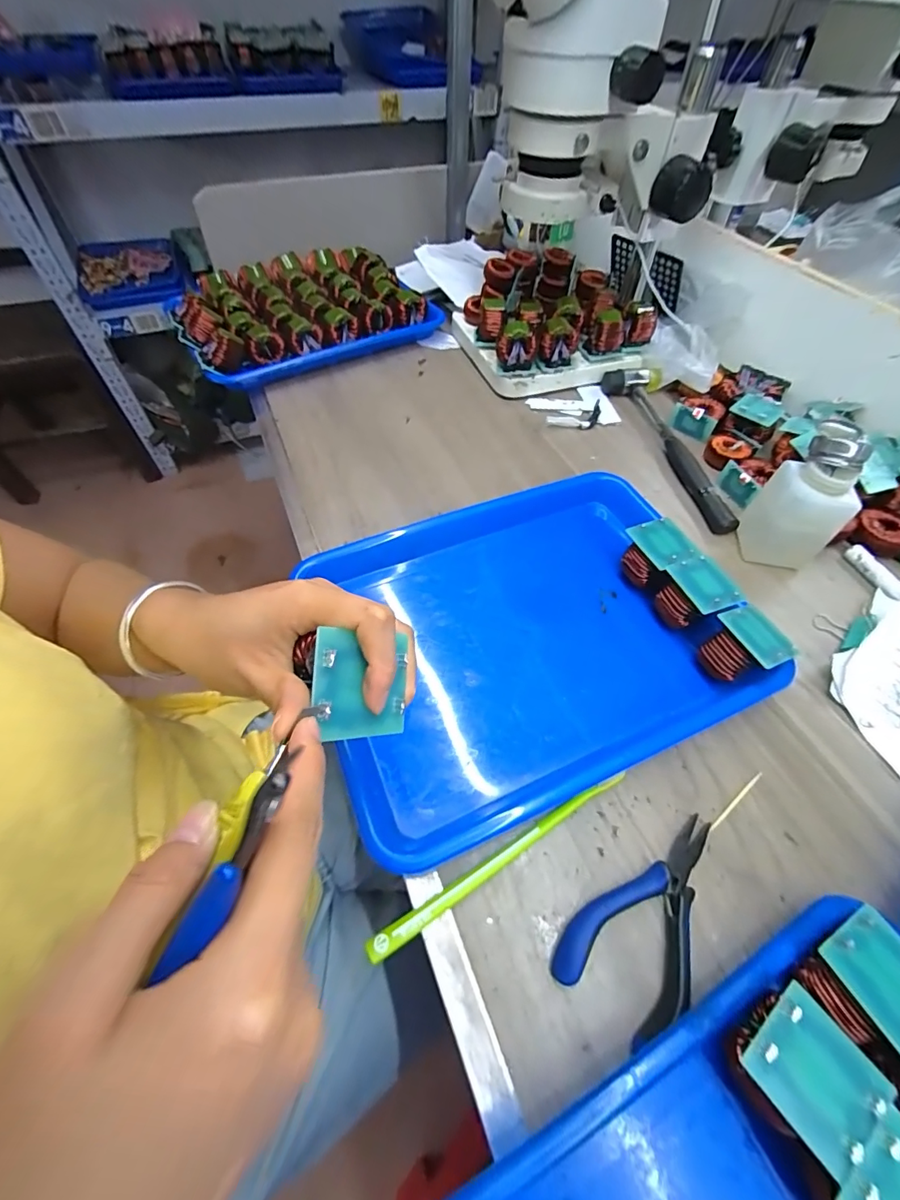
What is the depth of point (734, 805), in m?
0.301
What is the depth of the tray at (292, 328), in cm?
63.0
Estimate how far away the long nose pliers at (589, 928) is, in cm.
25.2
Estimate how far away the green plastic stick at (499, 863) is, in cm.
27.6
